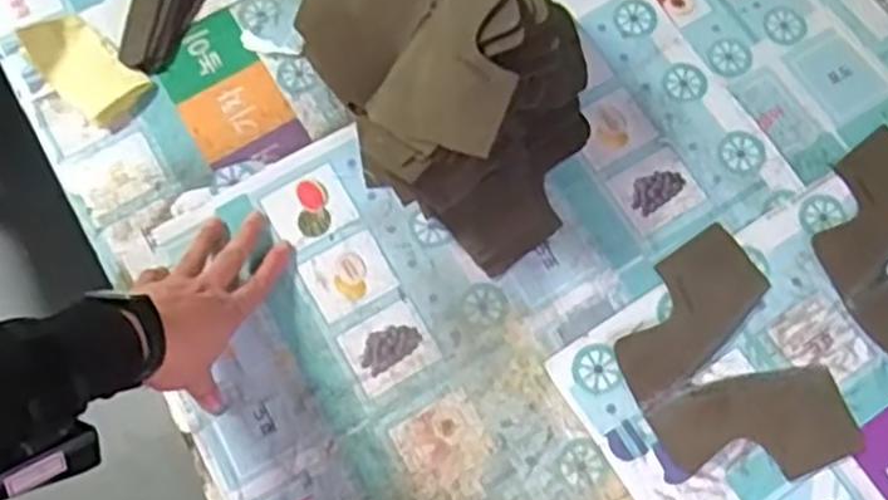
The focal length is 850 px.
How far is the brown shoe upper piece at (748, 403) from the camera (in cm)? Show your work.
Endpoints: (657, 265), (803, 478)
Actual size ≈ 19.7 cm
Size in pixels = √((803 − 657)² + (478 − 265)²) = 258 px
Depth = focal length × actual size / size in pixels = 850 × 19.7 / 258 = 64.9 cm
